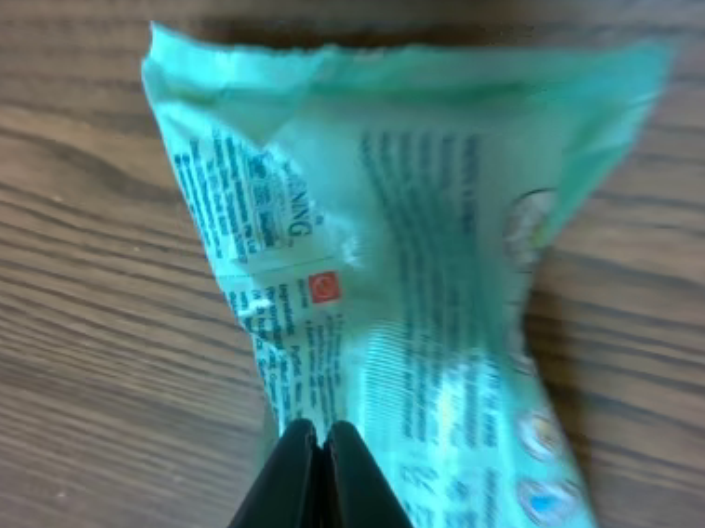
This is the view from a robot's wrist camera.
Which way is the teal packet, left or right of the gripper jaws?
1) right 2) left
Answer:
1) right
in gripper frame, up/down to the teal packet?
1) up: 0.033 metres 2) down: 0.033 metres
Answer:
1) up: 0.033 metres
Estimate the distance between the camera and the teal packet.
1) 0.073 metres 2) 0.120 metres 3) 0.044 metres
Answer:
2) 0.120 metres
